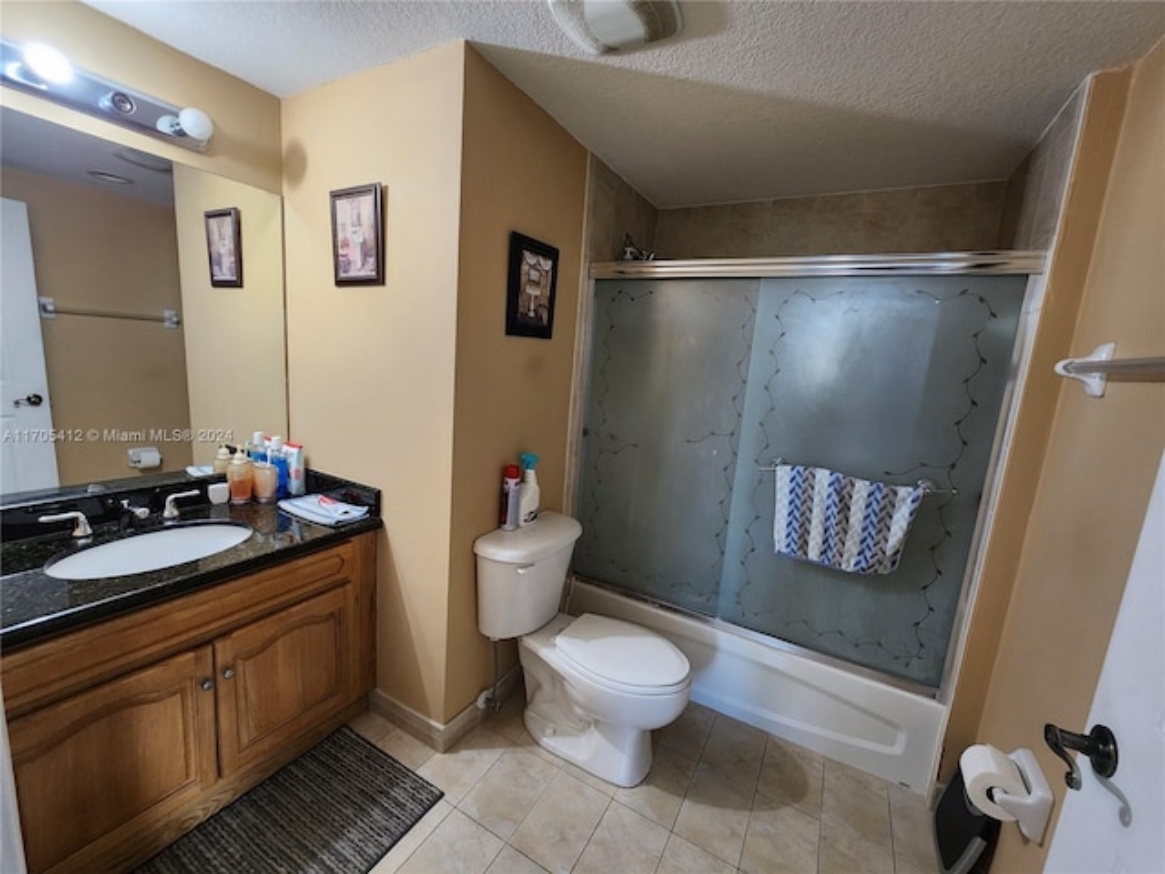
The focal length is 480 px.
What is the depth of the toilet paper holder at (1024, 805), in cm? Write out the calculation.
Endpoints: (1006, 756), (1046, 831)
Physical size ≈ 18.1 cm
Apparent size = sqrt((1046 - 1006)^2 + (831 - 756)^2) = 85 px
Depth = focal length * physical size / apparent size = 480 * 18.1 / 85 = 102.2 cm
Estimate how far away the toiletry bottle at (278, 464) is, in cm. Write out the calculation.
Endpoints: (274, 436), (282, 498)
Physical size ≈ 22.8 cm
Apparent size = sqrt((282 - 274)^2 + (498 - 436)^2) = 63 px
Depth = focal length * physical size / apparent size = 480 * 22.8 / 63 = 173.7 cm
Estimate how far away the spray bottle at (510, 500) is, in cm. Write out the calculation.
Endpoints: (512, 463), (508, 529)
Physical size ≈ 23.2 cm
Apparent size = sqrt((512 - 508)^2 + (529 - 463)^2) = 66 px
Depth = focal length * physical size / apparent size = 480 * 23.2 / 66 = 168.7 cm
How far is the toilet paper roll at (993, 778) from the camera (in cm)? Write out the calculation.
Endpoints: (992, 746), (992, 818)
Physical size ≈ 16.0 cm
Apparent size = 818 - 746 = 72 px
Depth = focal length * physical size / apparent size = 480 * 16.0 / 72 = 106.7 cm
